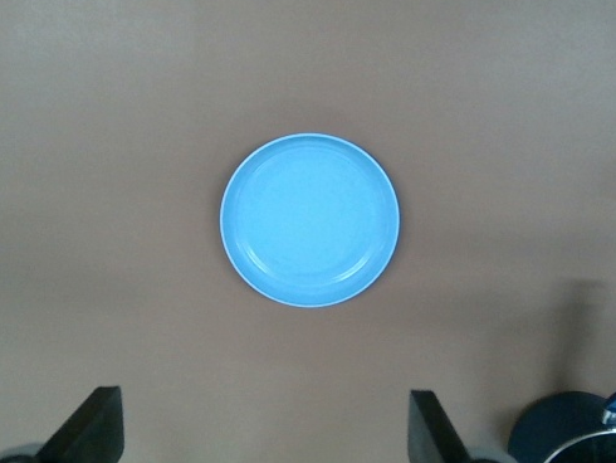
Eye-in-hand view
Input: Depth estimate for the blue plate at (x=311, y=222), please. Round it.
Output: 22 inches.
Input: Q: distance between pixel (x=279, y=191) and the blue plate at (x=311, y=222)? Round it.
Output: 2 inches.
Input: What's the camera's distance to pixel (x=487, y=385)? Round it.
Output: 24 inches.
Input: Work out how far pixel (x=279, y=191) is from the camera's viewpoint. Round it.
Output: 22 inches.
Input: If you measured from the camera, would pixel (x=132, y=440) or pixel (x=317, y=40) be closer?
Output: Pixel (x=317, y=40).
